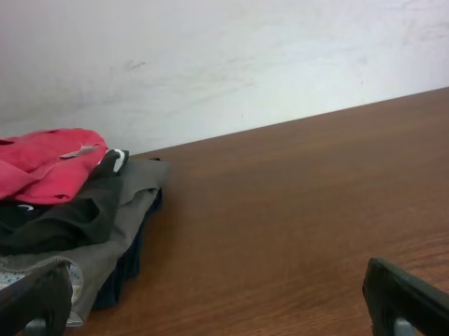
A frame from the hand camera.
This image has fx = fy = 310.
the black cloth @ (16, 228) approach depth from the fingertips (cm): 16.1
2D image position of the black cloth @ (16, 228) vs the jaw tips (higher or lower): higher
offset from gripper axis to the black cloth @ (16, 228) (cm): left: 19.4 and down: 10.5
